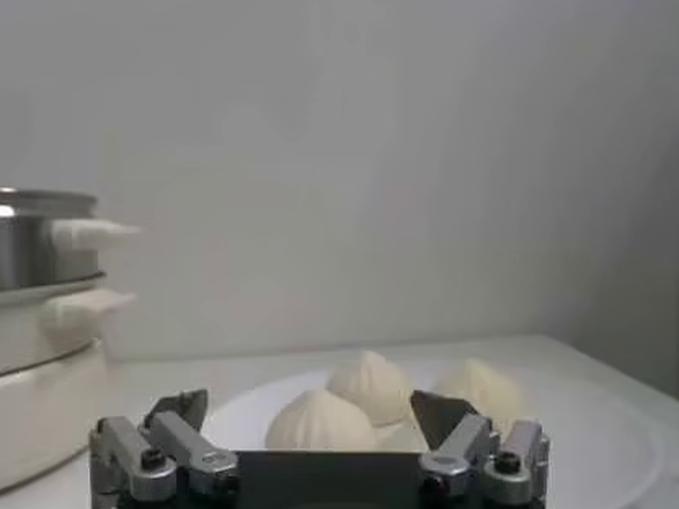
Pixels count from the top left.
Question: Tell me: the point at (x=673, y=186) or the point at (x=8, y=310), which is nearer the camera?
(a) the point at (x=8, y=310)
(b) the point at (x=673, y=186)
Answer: (a)

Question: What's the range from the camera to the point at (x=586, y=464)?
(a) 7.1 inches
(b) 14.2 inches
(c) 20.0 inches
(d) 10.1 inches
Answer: (b)

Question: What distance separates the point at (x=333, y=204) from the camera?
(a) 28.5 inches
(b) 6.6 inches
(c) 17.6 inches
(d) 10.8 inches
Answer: (a)

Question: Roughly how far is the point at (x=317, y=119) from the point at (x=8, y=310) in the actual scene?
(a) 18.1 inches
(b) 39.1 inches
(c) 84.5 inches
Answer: (a)

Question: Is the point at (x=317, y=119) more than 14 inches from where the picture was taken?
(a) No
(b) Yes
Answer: (b)

